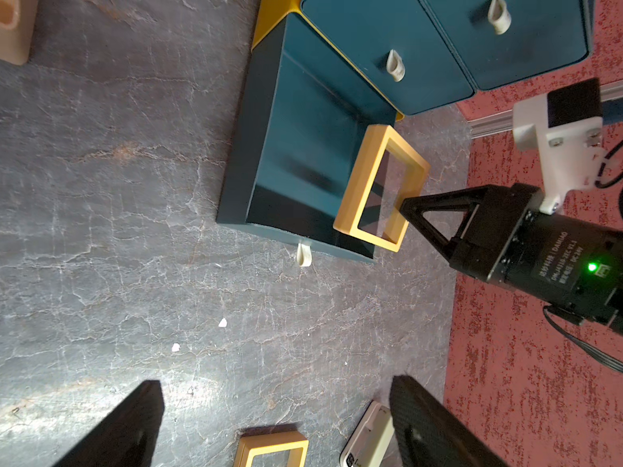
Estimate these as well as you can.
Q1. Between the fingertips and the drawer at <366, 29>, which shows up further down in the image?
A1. the fingertips

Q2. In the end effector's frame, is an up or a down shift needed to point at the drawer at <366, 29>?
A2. up

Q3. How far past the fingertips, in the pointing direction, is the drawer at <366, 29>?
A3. 213 mm

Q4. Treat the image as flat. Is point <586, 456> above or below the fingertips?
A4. below

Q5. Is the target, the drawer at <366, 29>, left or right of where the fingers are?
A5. right

